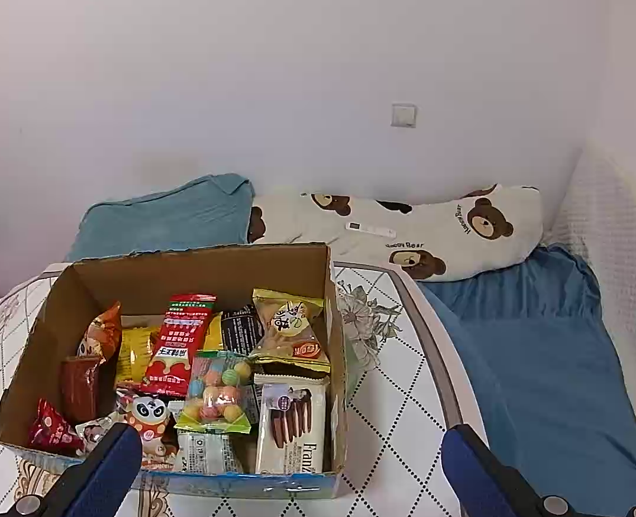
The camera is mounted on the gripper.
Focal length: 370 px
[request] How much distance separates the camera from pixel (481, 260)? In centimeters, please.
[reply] 95.9 centimeters.
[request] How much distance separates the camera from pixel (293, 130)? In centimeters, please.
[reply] 109.7 centimeters.
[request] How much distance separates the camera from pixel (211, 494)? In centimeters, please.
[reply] 26.8 centimeters.
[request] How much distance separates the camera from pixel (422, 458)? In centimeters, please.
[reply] 30.0 centimeters.
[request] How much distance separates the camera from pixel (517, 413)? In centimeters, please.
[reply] 65.8 centimeters.
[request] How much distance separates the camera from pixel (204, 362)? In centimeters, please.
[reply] 33.2 centimeters.
